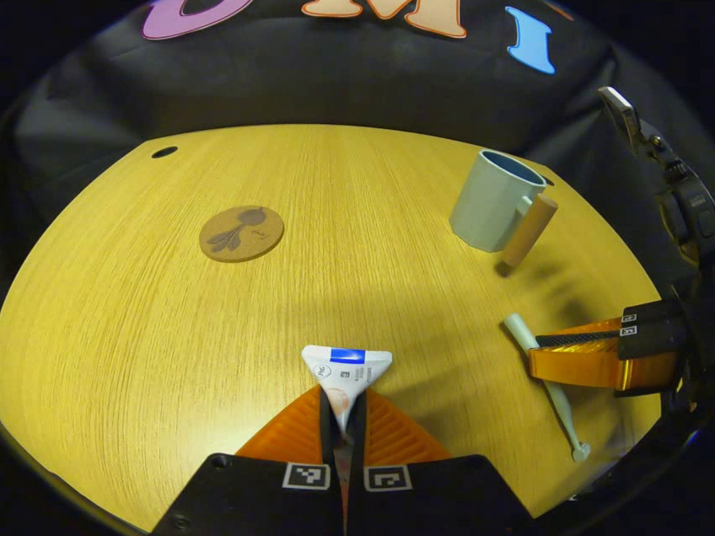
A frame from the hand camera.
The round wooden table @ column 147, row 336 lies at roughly fifteen centimetres from the camera.
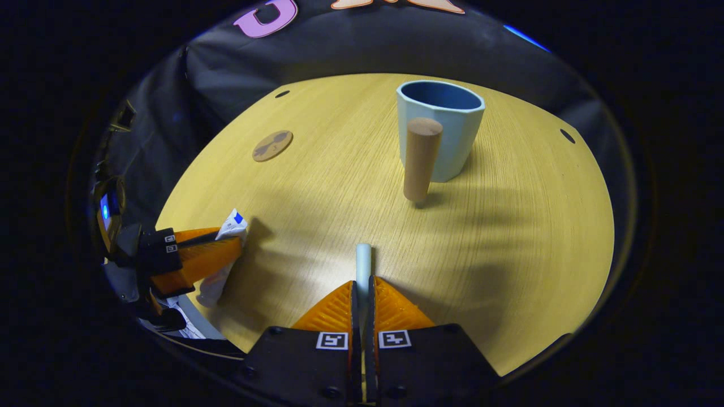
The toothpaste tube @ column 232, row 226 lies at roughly sixteen centimetres from the camera.
